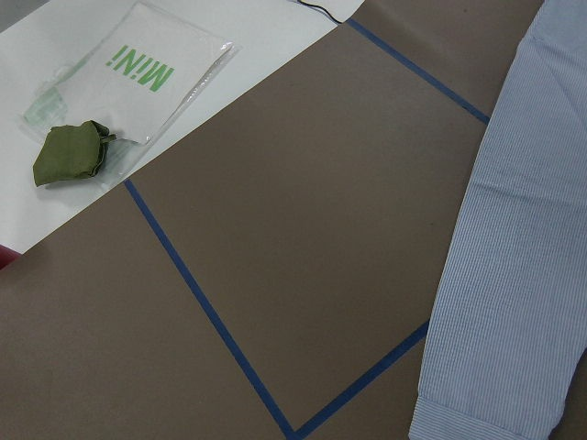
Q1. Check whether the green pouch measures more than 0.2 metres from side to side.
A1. No

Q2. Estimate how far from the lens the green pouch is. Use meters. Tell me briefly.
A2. That's 0.719 metres.

